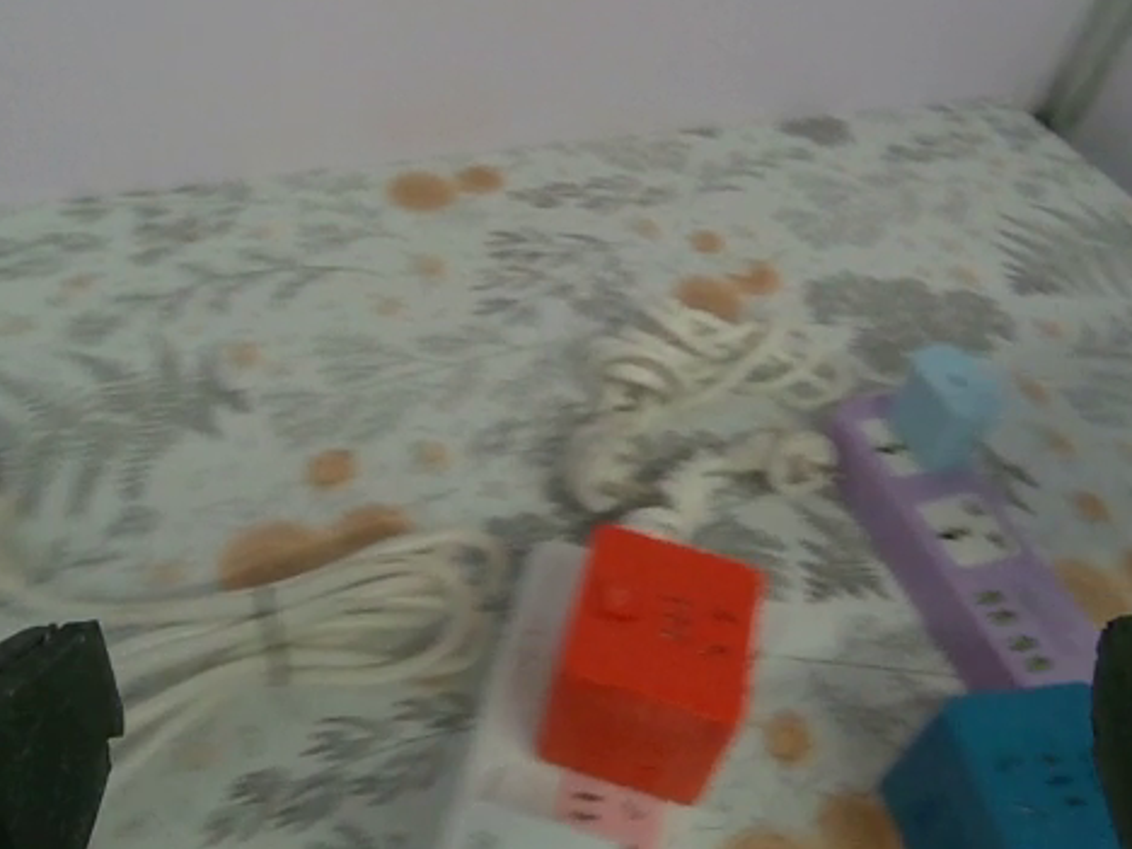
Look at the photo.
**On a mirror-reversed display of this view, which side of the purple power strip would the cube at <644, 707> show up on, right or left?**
Right.

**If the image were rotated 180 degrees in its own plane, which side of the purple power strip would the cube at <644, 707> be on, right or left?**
Right.

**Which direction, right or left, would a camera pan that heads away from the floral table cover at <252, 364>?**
Right.

